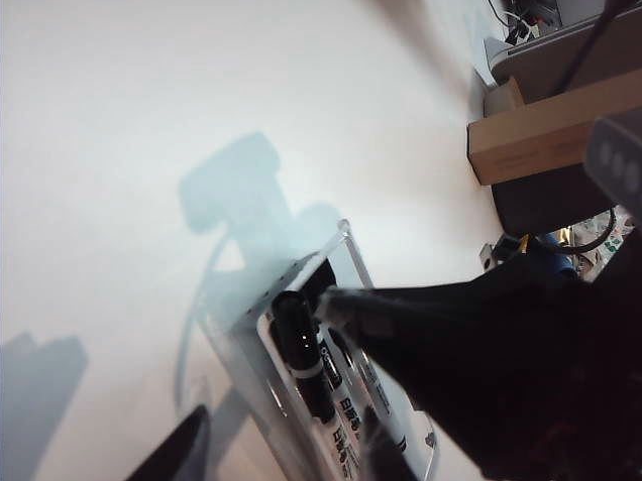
Query: Does the gap between the lens and the markers at pixel (x=305, y=362) exceed 0.4 metres?
Result: No.
Query: Identify whichever of the point at (x=459, y=365) and the point at (x=465, y=65) lies farther from the camera.
Result: The point at (x=465, y=65).
Query: Which one is farther, camera-wise: the point at (x=607, y=21) or the point at (x=418, y=45)?
Result: The point at (x=607, y=21).
Query: Who's closer to the camera, the point at (x=161, y=85) or the point at (x=493, y=66)?
Result: The point at (x=161, y=85).
Query: Is the point at (x=508, y=67) at less than 2 metres from the camera?
Result: Yes.
Query: distance the point at (x=418, y=45) and the markers at pixel (x=305, y=362)
A rough figure will do.
Result: 0.45 metres.
